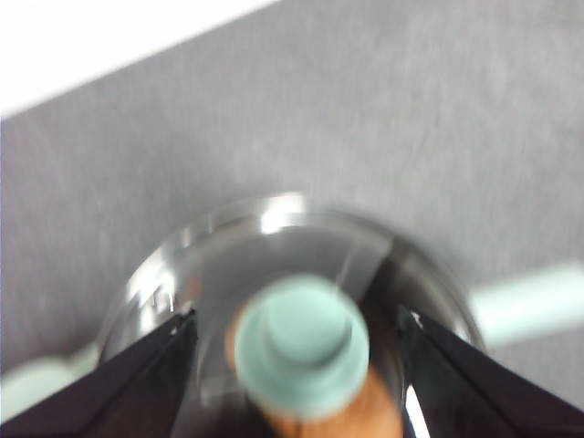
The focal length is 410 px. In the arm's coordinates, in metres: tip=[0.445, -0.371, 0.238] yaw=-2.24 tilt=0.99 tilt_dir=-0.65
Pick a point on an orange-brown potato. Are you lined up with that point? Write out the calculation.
Orange-brown potato: at (351, 413)
Spot straight below the gripper: (302, 334)
Error right in the picture ~ 0.019 m
Error up in the picture ~ -0.012 m
Picture right, in the arm's axes = (cos(yaw), sin(yaw)) = (cos(-2.24), sin(-2.24)) = (-0.620, -0.784)
Picture up, in the arm's axes = (-sin(yaw), cos(yaw)) = (0.784, -0.620)
Move = error right * picture right + error up * picture up = 0.019 * (-0.620, -0.784) + (-0.012) * (0.784, -0.620) = (-0.021, -0.007) m
Goal = tip + move = (0.445, -0.371) + (-0.021, -0.007) = (0.424, -0.378) m
Length of the move = sqrt((-0.021)**2 + (-0.007)**2) = 0.022 m
Lined up (within 0.02 m)? 0.022 >= 0.02, so no
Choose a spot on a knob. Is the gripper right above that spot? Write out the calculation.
Knob: at (301, 345)
Spot straight below the gripper: (302, 334)
Error right in the picture ~ 0.000 m
Error up in the picture ~ -0.003 m
Picture right, in the arm's axes = (cos(yaw), sin(yaw)) = (cos(-2.24), sin(-2.24)) = (-0.620, -0.784)
Picture up, in the arm's axes = (-sin(yaw), cos(yaw)) = (0.784, -0.620)
Move = error right * picture right + error up * picture up = 0.000 * (-0.620, -0.784) + (-0.003) * (0.784, -0.620) = (-0.002, 0.002) m
Goal = tip + move = (0.445, -0.371) + (-0.002, 0.002) = (0.443, -0.369) m
Length of the move = sqrt((-0.002)**2 + 0.002**2) = 0.003 m
Lined up (within 0.02 m)? 0.003 < 0.02, so yes
